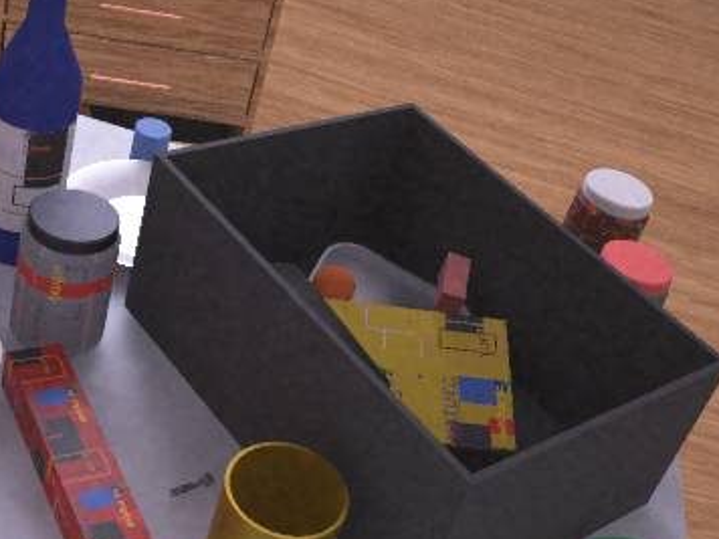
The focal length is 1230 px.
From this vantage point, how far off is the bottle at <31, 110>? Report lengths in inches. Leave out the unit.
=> 40.4
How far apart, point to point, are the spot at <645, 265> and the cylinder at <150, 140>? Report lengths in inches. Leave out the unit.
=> 20.1
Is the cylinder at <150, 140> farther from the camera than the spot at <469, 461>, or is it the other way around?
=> cylinder at <150, 140>
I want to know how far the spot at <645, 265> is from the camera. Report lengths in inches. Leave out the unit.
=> 45.2
